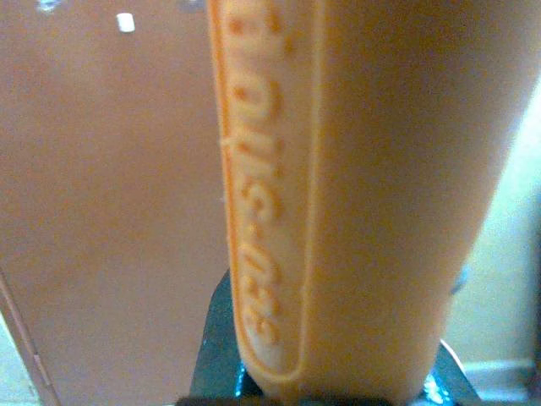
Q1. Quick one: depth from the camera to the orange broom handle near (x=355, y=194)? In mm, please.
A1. 52

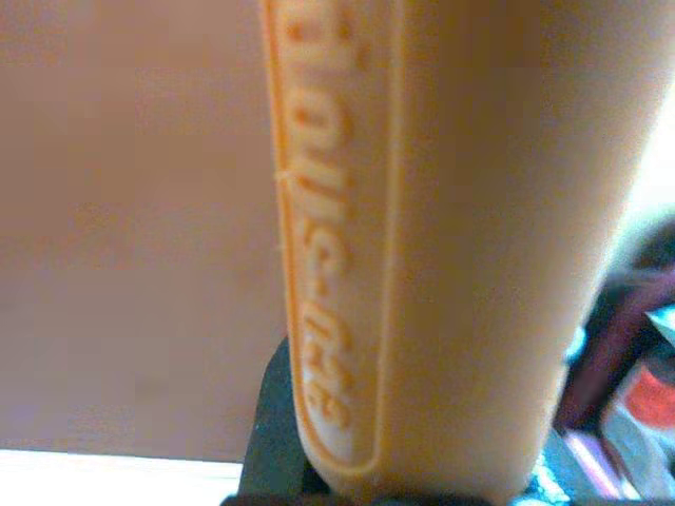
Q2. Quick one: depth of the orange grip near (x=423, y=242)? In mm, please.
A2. 45

